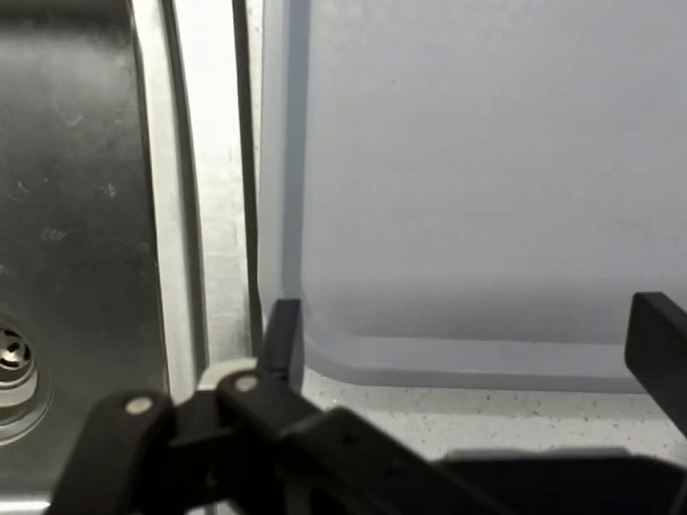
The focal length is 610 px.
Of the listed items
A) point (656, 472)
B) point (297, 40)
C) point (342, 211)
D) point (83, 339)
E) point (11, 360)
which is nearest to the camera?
point (656, 472)

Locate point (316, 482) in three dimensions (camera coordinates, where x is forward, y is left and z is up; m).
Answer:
(0.090, 0.004, -0.033)

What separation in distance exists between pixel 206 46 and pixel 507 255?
6.99 inches

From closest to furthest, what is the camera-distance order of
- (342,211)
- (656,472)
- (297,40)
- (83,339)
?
1. (656,472)
2. (297,40)
3. (342,211)
4. (83,339)

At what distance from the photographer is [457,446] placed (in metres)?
0.333

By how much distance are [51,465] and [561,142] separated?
42.4cm

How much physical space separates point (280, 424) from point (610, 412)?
0.285 m

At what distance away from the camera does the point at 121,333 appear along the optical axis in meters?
0.444

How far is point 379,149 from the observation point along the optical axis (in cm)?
29.2

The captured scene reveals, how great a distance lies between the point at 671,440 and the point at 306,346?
21.2 centimetres

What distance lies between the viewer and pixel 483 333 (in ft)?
1.033

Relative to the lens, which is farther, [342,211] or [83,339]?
[83,339]

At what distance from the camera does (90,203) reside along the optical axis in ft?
1.386

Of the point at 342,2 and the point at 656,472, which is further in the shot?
the point at 342,2

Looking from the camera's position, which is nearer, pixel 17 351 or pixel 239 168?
pixel 239 168

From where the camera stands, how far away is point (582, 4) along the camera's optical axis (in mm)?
282

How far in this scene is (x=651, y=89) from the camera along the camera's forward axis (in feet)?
0.954

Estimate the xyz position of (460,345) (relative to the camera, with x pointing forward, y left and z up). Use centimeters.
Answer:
(31.2, -6.0, -4.6)

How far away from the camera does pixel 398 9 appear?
27.9 cm

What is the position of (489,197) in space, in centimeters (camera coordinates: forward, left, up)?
(29.9, -7.3, 3.0)

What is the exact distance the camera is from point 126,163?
16.43 inches

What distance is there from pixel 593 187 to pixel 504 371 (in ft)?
0.336

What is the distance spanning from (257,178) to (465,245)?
0.108 m
